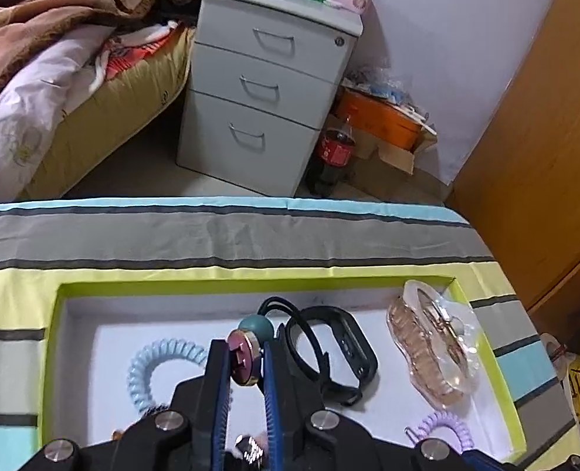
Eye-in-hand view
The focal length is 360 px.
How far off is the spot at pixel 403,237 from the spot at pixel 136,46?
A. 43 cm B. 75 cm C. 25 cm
B
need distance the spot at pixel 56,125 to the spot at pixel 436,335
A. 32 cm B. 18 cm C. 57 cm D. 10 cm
C
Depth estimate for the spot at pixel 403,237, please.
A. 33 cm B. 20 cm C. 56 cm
A
